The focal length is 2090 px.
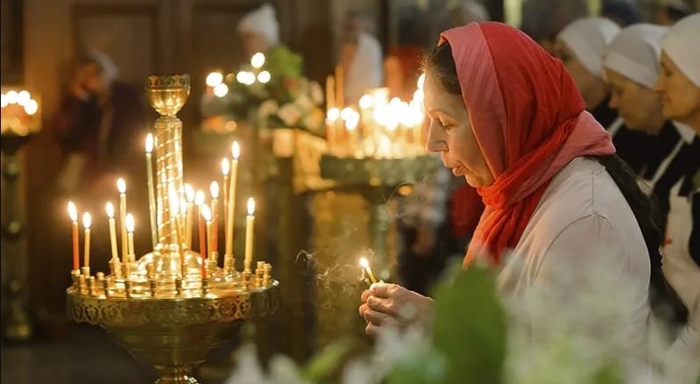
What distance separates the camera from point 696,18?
7104mm

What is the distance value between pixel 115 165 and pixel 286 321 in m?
3.77

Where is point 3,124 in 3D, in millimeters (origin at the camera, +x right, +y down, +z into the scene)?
(-2044, -400, 12316)

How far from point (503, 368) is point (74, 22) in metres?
12.9

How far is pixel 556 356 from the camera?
1.27 meters

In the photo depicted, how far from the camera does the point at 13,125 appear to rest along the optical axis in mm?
12316

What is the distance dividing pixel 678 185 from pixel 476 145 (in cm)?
335

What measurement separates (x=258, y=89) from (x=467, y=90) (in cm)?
610

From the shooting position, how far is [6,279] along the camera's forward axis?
1285cm

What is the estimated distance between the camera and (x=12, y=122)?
12349 millimetres

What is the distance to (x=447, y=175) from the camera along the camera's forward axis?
1025 centimetres

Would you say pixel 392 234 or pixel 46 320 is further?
pixel 46 320

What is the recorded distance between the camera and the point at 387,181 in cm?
926

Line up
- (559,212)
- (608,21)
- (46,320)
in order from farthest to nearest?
(46,320) > (608,21) > (559,212)

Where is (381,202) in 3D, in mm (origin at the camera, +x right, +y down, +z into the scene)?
(141, 45, 9324)

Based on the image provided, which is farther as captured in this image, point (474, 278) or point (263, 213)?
point (263, 213)

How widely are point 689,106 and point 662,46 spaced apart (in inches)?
12.4

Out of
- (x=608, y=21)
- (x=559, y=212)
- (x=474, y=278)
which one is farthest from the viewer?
(x=608, y=21)

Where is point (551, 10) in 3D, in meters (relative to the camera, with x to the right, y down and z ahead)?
(1.49, -1.34, 15.40)

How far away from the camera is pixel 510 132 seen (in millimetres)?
3735

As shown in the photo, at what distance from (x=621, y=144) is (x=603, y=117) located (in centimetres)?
46

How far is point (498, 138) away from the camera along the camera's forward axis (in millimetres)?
3755

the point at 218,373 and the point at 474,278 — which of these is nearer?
the point at 474,278
